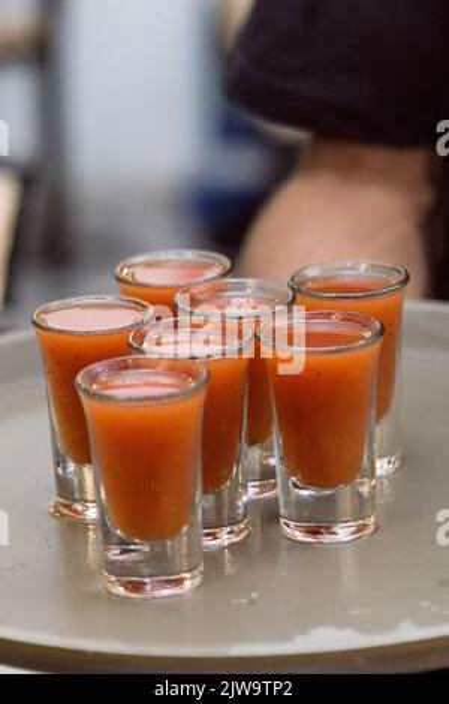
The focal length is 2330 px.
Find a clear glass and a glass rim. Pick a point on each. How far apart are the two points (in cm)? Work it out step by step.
Clear glass: at (145, 471), depth ≈ 79.5 cm
Glass rim: at (130, 366), depth ≈ 82.0 cm
Offset in the image plane ≈ 3.6 cm
Depth offset = 82.0 - 79.5 = 2.5 cm
Straight-line distance = √(offset in the image plane² + depth offset²) = √(3.6² + 2.5²) = 4.4 cm
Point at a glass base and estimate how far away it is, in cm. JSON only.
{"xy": [151, 586], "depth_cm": 80.2}
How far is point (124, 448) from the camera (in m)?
0.79
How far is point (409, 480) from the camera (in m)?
0.89
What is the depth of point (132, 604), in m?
0.79
